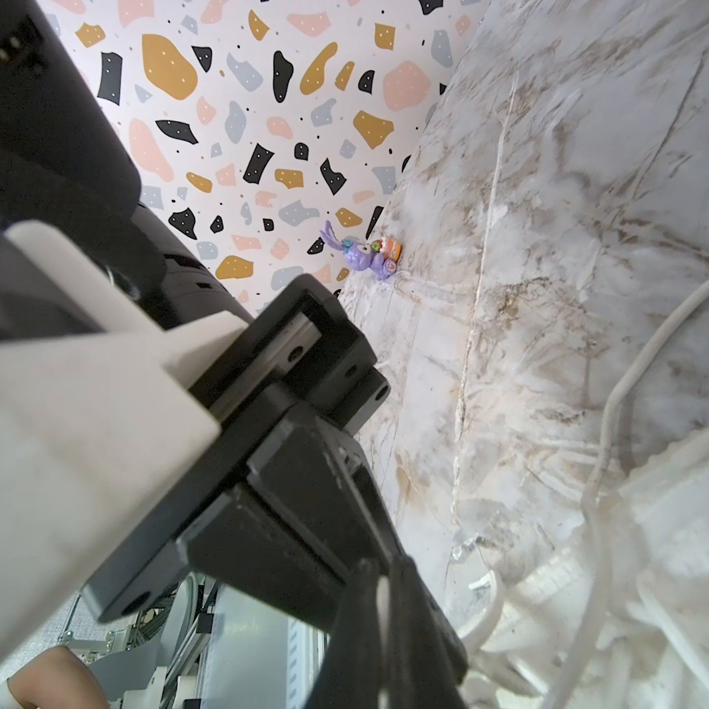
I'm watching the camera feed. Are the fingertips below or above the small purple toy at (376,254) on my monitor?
Below.
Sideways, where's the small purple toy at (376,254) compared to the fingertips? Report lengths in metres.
0.014 metres left.
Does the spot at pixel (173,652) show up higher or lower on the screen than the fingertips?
Lower.
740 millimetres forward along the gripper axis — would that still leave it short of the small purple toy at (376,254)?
No.
